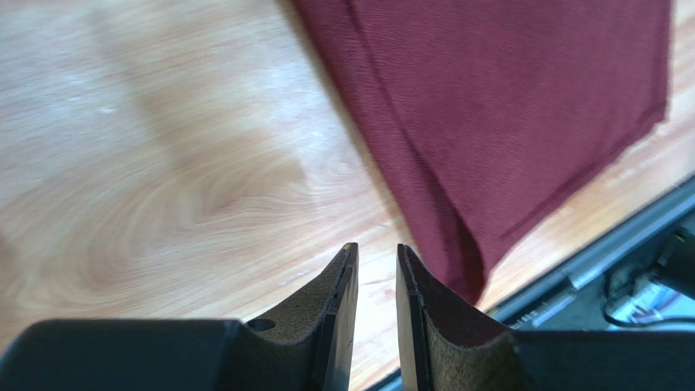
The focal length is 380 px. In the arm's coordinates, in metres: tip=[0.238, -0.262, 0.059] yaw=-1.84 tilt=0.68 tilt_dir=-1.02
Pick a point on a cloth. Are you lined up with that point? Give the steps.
Cloth: pixel (502, 84)
Spot straight below the gripper: (326, 207)
Gap right in the image ≈ 0.109 m
Gap up in the image ≈ 0.056 m
Image right, in the arm's axes = (cos(yaw), sin(yaw)) = (cos(-1.84), sin(-1.84)) = (-0.266, -0.964)
Image up, in the arm's axes = (-sin(yaw), cos(yaw)) = (0.964, -0.266)
Move = gap right · image right + gap up · image up = 0.109 · (-0.266, -0.964) + 0.056 · (0.964, -0.266) = (0.025, -0.120) m
Target = tip + move = (0.238, -0.262) + (0.025, -0.120) = (0.263, -0.382) m
Length of the move = √(0.025² + (-0.120)²) = 0.123 m
Lined up (within 0.02 m)? 0.123 ≥ 0.02, so no
